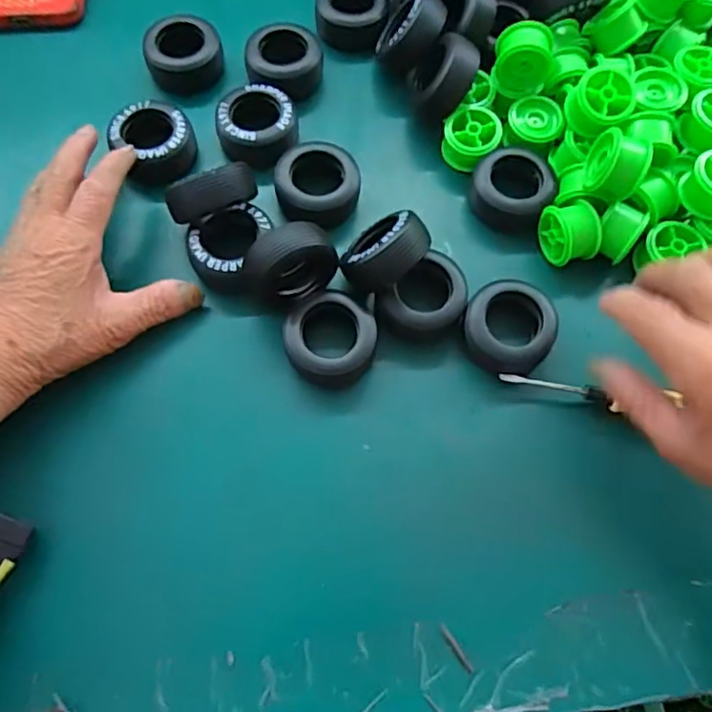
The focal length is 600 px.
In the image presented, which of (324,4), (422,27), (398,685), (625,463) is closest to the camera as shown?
(398,685)

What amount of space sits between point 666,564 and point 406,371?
16.0 centimetres

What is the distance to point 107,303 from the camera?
307 millimetres

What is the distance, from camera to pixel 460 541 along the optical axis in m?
0.29

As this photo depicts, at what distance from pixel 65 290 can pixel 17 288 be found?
0.02 metres

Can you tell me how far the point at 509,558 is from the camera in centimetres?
28.8

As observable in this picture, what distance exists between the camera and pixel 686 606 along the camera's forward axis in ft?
0.93

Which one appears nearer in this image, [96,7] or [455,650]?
[455,650]

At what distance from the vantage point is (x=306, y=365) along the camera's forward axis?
0.30 meters

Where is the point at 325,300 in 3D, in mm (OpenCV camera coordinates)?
(-16, -30, 319)

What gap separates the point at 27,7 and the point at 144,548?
0.37m

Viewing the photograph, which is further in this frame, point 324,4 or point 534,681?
point 324,4

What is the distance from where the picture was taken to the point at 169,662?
270mm

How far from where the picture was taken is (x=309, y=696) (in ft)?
0.86

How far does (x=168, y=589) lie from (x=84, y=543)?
4.6 centimetres

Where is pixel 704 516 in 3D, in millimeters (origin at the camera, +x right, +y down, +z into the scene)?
(174, 80, 298)

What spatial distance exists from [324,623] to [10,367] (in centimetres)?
18.7

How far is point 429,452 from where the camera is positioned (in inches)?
12.05

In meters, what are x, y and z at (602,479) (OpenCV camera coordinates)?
(0.124, 0.062, 0.300)

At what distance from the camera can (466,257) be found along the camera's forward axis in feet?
1.17

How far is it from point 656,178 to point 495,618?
253 millimetres

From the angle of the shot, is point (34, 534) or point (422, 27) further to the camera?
point (422, 27)

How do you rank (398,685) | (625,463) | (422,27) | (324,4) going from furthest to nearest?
(324,4)
(422,27)
(625,463)
(398,685)
